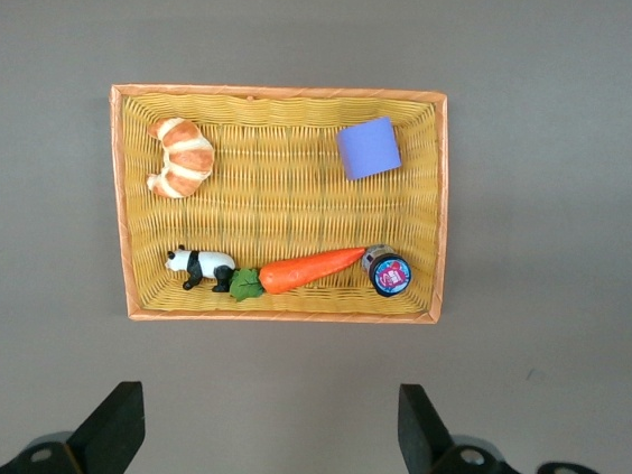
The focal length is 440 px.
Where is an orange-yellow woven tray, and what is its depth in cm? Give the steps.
Position in the image: (273, 196)
Endpoints: (116, 201), (446, 205)
Size in pixels = sqrt((446 - 116)^2 + (205 - 201)^2) = 330 px
Real size: about 39.7 cm
Distance = focal length * real size / size in pixels = 440 * 39.7 / 330 = 52.9 cm
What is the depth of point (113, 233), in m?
0.588
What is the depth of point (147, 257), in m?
0.560
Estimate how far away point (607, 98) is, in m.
0.574
